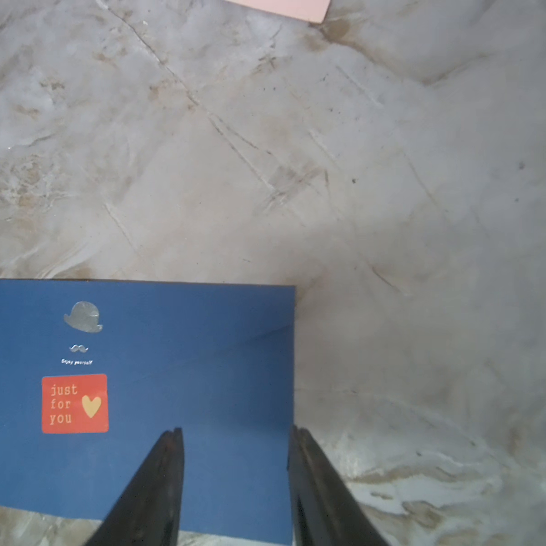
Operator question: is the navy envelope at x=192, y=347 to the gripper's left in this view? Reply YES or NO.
YES

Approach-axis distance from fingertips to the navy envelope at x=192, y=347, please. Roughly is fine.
Approx. 0.06 meters.

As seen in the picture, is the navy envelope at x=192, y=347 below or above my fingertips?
Above.

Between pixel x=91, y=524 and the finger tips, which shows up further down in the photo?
Pixel x=91, y=524.

